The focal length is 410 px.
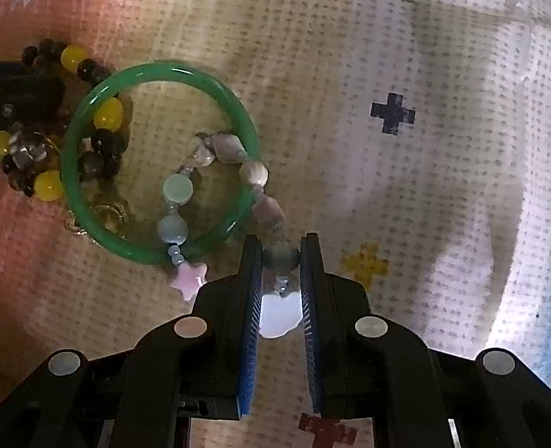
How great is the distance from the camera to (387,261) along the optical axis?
134 millimetres

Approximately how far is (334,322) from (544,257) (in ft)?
0.324

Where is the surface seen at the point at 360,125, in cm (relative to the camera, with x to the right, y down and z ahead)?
(3.1, -3.5, 14.3)

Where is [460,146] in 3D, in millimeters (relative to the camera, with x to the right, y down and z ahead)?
(67, -26, 136)

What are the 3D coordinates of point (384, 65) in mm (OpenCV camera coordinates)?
(41, -59, 143)

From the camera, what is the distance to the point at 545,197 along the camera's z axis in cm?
13.2

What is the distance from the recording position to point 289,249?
0.414ft

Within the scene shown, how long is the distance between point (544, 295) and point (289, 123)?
11.8cm

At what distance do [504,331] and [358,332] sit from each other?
0.275 feet

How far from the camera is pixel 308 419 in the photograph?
13.0cm

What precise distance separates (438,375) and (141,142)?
0.426ft

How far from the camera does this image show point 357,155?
5.58 inches

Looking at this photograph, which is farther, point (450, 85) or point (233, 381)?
point (450, 85)

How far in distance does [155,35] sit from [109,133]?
48mm

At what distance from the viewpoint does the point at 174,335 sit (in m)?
0.079

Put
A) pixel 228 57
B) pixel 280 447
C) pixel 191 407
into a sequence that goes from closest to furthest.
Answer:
pixel 191 407, pixel 280 447, pixel 228 57

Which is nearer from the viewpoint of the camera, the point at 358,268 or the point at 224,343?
the point at 224,343

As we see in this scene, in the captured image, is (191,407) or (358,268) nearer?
(191,407)

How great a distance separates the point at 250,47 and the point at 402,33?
2.39 inches

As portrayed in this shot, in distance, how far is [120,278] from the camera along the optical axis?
145 millimetres

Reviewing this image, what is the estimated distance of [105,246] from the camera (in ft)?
0.448

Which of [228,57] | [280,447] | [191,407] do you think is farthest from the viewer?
[228,57]

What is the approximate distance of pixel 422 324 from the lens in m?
0.129
